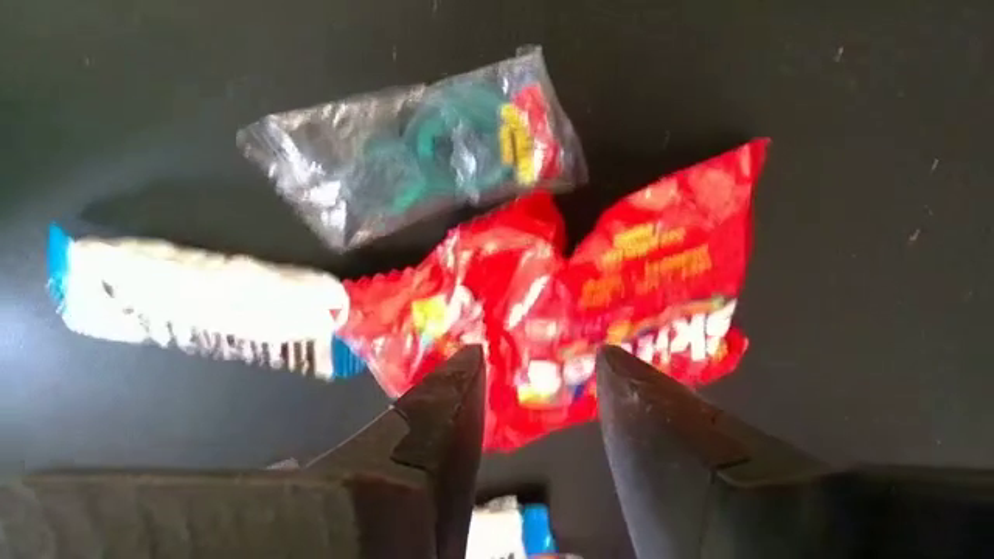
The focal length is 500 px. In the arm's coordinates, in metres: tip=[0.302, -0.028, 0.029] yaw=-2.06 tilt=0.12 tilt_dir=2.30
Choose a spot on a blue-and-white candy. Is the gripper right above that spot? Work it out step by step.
Blue-and-white candy: at (194, 303)
Going straight down, the gripper lands at: (544, 337)
Error right in the picture ≈ -0.099 m
Error up in the picture ≈ -0.002 m
Picture right, in the arm's axes = (cos(yaw), sin(yaw)) = (cos(-2.06), sin(-2.06)) = (-0.470, -0.883)
Picture up, in the arm's axes = (-sin(yaw), cos(yaw)) = (0.883, -0.470)
Move = error right * picture right + error up * picture up = -0.099 * (-0.470, -0.883) + (-0.002) * (0.883, -0.470) = (0.045, 0.088) m
New position = tip + move = (0.302, -0.028) + (0.045, 0.088) = (0.347, 0.060) m
Distance to move = sqrt(0.045^2 + 0.088^2) = 0.099 m
Lined up (within 0.02 m)? 0.099 >= 0.02, so no
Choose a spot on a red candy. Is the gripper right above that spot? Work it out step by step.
Red candy: at (597, 319)
Going straight down, the gripper lands at: (544, 337)
Error right in the picture ≈ 0.012 m
Error up in the picture ≈ 0.005 m
Picture right, in the arm's axes = (cos(yaw), sin(yaw)) = (cos(-2.06), sin(-2.06)) = (-0.470, -0.883)
Picture up, in the arm's axes = (-sin(yaw), cos(yaw)) = (0.883, -0.470)
Move = error right * picture right + error up * picture up = 0.012 * (-0.470, -0.883) + 0.005 * (0.883, -0.470) = (-0.001, -0.013) m
New position = tip + move = (0.302, -0.028) + (-0.001, -0.013) = (0.301, -0.041) m
Distance to move = sqrt((-0.001)^2 + (-0.013)^2) = 0.013 m
Lined up (within 0.02 m)? 0.013 < 0.02, so yes
